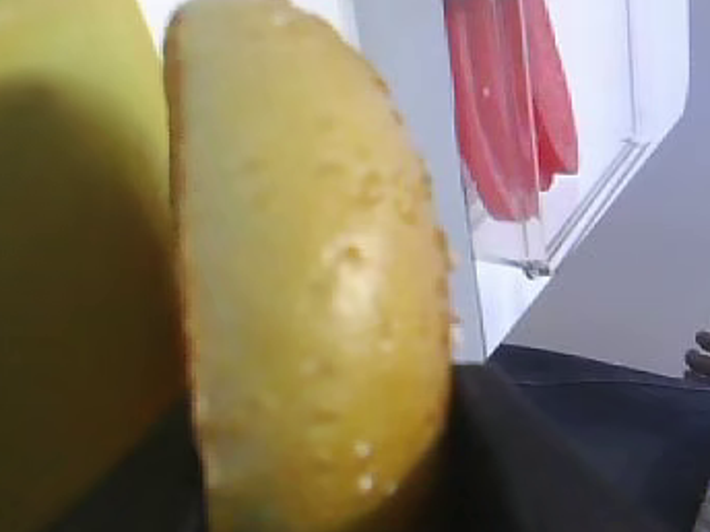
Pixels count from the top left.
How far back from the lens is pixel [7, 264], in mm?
132

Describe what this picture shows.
A golden-brown, bumpy, rounded object that looks like a bun is held very close to the camera beside something yellow, with a clear container and a dark blue area behind it.

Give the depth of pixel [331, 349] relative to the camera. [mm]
90

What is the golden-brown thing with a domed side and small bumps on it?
It looks like the top half of a seeded bun, turned on its side.

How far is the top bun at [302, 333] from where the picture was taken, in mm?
89

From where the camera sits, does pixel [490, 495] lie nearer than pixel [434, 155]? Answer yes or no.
yes

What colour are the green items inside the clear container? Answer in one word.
Red

